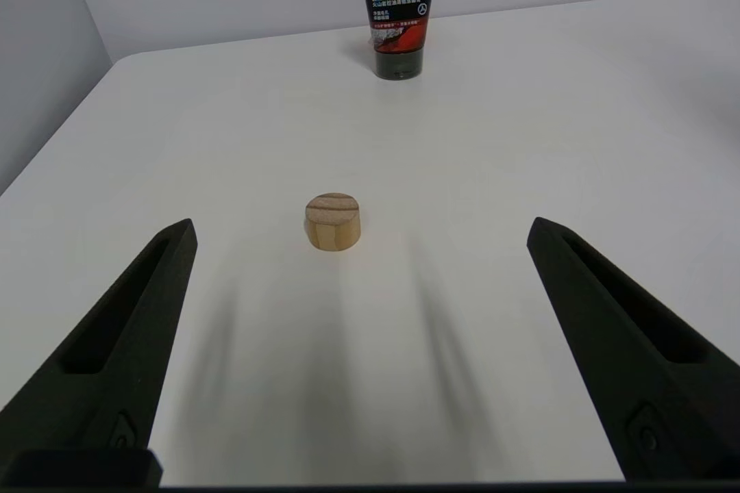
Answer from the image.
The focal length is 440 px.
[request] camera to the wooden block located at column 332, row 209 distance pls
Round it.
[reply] 26 cm
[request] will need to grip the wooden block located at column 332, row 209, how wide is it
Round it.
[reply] 3 cm
